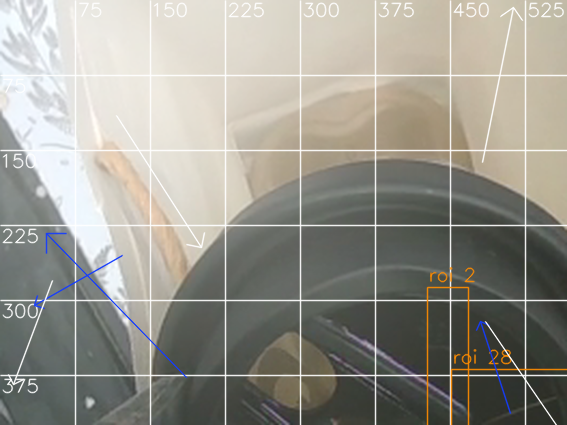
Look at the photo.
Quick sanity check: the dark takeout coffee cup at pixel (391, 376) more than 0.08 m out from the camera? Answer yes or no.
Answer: yes
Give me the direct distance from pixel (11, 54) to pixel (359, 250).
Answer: About 0.406 m.
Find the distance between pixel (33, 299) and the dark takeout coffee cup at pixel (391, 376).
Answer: Roughly 0.367 m in a straight line.
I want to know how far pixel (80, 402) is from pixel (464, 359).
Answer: Around 0.358 m, point to point.
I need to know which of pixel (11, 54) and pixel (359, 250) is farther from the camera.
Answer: Pixel (11, 54), it's more distant.
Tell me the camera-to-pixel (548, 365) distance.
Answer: 0.127 m from the camera.
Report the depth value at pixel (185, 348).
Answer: Somewhere near 0.146 m.
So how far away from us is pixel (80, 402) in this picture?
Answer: That's 0.456 m.
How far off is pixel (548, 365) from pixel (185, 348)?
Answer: It's about 0.061 m.
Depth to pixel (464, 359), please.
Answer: Roughly 0.133 m.
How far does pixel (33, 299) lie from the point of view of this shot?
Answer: 0.469 m from the camera.
